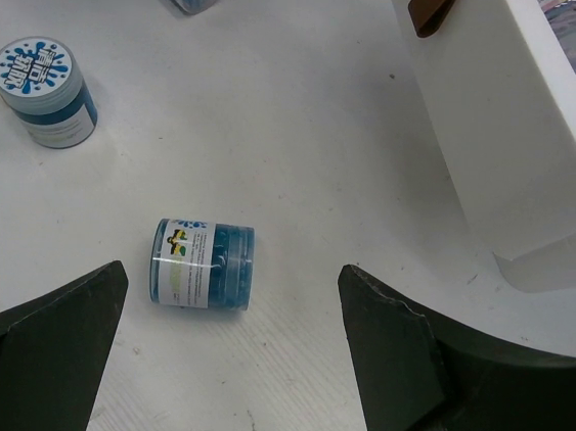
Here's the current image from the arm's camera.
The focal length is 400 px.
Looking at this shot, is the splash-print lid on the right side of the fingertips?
no

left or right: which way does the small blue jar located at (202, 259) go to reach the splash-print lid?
left

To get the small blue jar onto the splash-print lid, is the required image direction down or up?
up

